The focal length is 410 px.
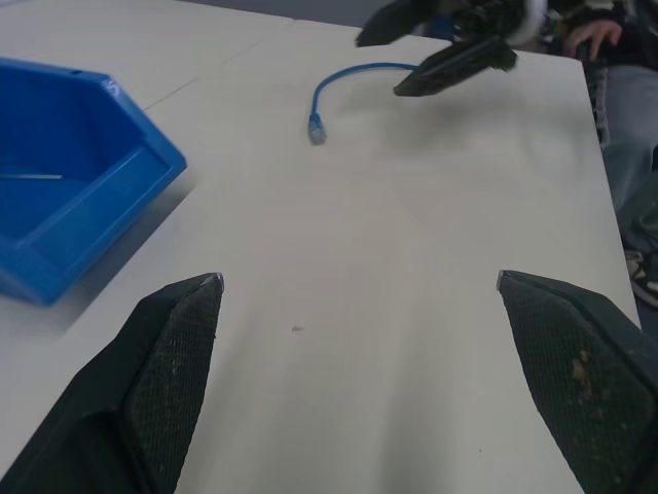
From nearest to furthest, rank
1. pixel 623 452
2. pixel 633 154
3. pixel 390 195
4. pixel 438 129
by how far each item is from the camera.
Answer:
pixel 623 452 < pixel 390 195 < pixel 438 129 < pixel 633 154

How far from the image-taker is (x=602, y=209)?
28.0 centimetres

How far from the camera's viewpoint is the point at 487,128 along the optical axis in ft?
1.17

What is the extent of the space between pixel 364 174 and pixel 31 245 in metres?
0.20

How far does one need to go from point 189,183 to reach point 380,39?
185 millimetres

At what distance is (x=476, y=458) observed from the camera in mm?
154

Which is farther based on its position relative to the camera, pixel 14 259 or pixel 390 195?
pixel 390 195

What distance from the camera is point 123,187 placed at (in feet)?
0.72

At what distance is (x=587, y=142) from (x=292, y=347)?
0.32 m

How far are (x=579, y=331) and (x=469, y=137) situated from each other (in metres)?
0.30

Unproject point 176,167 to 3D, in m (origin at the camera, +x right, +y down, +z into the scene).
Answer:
(-0.094, -0.050, 0.249)

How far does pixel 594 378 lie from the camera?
0.218 feet

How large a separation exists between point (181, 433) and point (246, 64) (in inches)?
18.02

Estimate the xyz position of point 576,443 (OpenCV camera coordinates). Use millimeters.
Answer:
(44, 35, 71)

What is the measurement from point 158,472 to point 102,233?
17.2 centimetres

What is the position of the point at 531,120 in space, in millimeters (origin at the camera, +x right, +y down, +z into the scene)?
(186, -118, 370)

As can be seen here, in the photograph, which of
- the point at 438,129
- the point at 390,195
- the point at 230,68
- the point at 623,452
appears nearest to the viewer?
the point at 623,452

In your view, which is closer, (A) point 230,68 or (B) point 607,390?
(B) point 607,390

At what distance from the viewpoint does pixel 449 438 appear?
160 millimetres

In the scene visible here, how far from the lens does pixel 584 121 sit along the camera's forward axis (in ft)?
1.24

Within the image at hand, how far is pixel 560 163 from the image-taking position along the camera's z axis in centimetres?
32.0

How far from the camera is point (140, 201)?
22.5cm

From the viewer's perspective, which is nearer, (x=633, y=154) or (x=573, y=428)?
(x=573, y=428)
